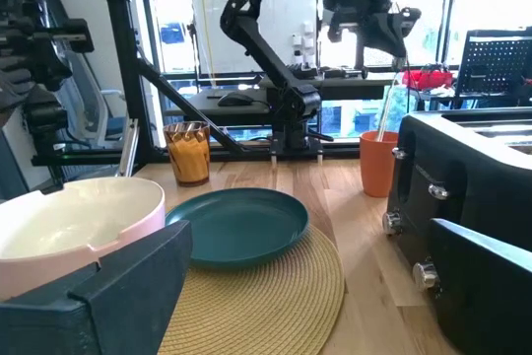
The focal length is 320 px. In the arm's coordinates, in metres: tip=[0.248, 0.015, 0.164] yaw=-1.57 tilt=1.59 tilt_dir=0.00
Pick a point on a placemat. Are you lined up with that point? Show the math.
Placemat: at (261, 310)
Going straight down, the gripper lands: below the picture
Error right in the picture ≈ -0.036 m
Error up in the picture ≈ 0.159 m
Picture right, in the arm's axes = (cos(yaw), sin(yaw)) = (cos(-1.57), sin(-1.57)) = (0.001, -1.000)
Picture up, in the arm's axes = (-sin(yaw), cos(yaw)) = (1.000, 0.001)
Move = error right × picture right + error up × picture up = -0.036 × (0.001, -1.000) + 0.159 × (1.000, 0.001) = (0.159, 0.036) m
New position = tip + move = (0.248, 0.015) + (0.159, 0.036) = (0.407, 0.051) m
Length of the move = √(0.159² + 0.036²) = 0.163 m
Lined up (within 0.02 m)? 0.163 ≥ 0.02, so no
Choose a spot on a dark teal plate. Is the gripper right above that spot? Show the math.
Dark teal plate: at (248, 221)
Going straight down, the gripper lands: below the picture
Error right in the picture ≈ -0.066 m
Error up in the picture ≈ 0.330 m
Picture right, in the arm's axes = (cos(yaw), sin(yaw)) = (cos(-1.57), sin(-1.57)) = (0.001, -1.000)
Picture up, in the arm's axes = (-sin(yaw), cos(yaw)) = (1.000, 0.001)
Move = error right × picture right + error up × picture up = -0.066 × (0.001, -1.000) + 0.330 × (1.000, 0.001) = (0.330, 0.066) m
New position = tip + move = (0.248, 0.015) + (0.330, 0.066) = (0.578, 0.081) m
Length of the move = √(0.330² + 0.066²) = 0.337 m
Lined up (within 0.02 m)? 0.337 ≥ 0.02, so no
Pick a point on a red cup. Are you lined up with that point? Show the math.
Red cup: at (375, 151)
Going straight down, the gripper lands: below the picture
Error right in the picture ≈ 0.139 m
Error up in the picture ≈ 0.415 m
Picture right, in the arm's axes = (cos(yaw), sin(yaw)) = (cos(-1.57), sin(-1.57)) = (0.001, -1.000)
Picture up, in the arm's axes = (-sin(yaw), cos(yaw)) = (1.000, 0.001)
Move = error right × picture right + error up × picture up = 0.139 × (0.001, -1.000) + 0.415 × (1.000, 0.001) = (0.415, -0.139) m
New position = tip + move = (0.248, 0.015) + (0.415, -0.139) = (0.663, -0.124) m
Length of the move = √(0.415² + (-0.139)²) = 0.438 m
Lined up (within 0.02 m)? 0.438 ≥ 0.02, so no
